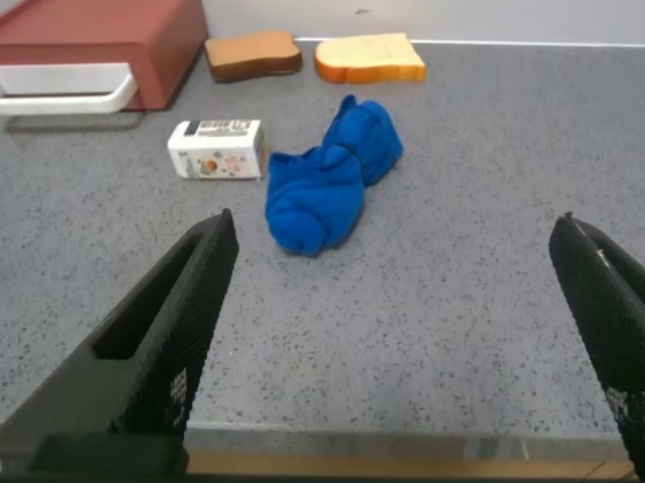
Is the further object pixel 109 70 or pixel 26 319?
pixel 109 70

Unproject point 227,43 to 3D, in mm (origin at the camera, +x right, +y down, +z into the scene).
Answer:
(-120, -253, 569)

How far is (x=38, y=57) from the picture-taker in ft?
1.552

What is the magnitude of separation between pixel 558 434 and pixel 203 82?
52.5 cm

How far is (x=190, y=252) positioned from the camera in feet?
0.338

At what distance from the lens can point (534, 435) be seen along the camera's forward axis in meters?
0.236

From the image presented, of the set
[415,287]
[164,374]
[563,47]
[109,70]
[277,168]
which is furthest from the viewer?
[563,47]

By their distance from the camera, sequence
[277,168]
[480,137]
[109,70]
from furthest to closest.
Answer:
[109,70] → [480,137] → [277,168]

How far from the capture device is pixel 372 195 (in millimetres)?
389

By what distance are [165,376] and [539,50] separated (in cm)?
67.0

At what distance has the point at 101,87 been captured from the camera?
0.489 metres

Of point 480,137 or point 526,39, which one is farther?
point 526,39

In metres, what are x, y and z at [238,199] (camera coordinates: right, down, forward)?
(-0.074, -0.038, 0.397)

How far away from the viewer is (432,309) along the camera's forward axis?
300mm

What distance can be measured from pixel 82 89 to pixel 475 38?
1.656 ft

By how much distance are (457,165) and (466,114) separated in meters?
0.099

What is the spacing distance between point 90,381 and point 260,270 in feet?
0.871

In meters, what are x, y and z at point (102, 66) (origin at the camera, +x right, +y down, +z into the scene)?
(-0.227, -0.182, 0.472)

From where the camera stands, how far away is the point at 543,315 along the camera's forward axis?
290 millimetres

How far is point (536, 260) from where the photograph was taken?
1.063 ft

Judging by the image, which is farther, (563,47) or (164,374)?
(563,47)

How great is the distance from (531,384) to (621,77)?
1.546ft

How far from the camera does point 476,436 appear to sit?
0.786ft
